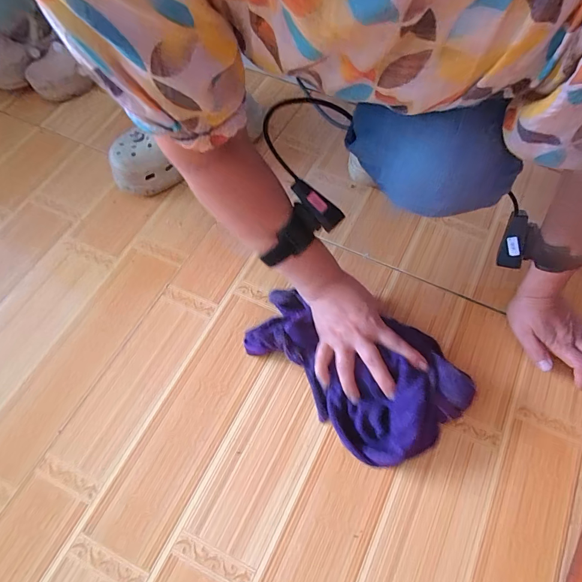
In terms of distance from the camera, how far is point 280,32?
0.789ft

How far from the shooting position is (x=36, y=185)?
0.704 m

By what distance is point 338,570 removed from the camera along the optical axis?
37.1 cm

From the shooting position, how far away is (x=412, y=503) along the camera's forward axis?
1.284ft

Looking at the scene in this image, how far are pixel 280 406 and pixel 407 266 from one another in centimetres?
28.1

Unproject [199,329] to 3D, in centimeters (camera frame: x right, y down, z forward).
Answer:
(-12.4, 5.8, 52.7)

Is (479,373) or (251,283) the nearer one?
(479,373)

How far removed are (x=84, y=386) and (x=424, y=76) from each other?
52.0 centimetres

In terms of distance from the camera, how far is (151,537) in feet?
1.341

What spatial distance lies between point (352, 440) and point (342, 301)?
0.544ft

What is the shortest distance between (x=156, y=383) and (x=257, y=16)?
41.9cm

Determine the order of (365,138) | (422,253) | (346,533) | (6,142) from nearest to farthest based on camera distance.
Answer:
1. (365,138)
2. (346,533)
3. (422,253)
4. (6,142)

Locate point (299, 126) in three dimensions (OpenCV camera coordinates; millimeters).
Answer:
(23, -295, 686)

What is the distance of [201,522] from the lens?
41.0 cm

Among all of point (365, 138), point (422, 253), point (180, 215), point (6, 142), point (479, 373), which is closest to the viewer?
point (365, 138)

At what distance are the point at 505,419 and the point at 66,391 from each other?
1.894 ft

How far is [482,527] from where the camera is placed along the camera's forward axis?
0.372 metres

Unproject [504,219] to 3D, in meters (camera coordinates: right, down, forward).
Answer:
(0.351, -0.114, 0.552)

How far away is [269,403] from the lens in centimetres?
46.6

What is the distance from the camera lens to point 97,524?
422 mm

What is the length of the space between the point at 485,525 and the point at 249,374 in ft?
1.132

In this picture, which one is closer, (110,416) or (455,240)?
(110,416)

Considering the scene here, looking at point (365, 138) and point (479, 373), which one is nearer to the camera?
point (365, 138)
